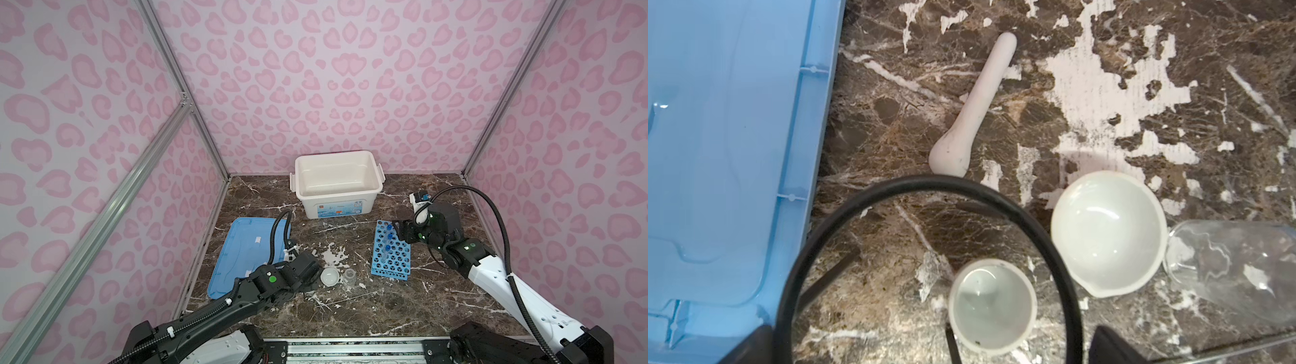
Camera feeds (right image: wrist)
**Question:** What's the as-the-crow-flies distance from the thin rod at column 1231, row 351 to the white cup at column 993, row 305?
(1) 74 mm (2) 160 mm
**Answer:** 2

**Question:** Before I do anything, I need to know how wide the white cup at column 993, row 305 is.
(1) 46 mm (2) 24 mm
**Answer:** 1

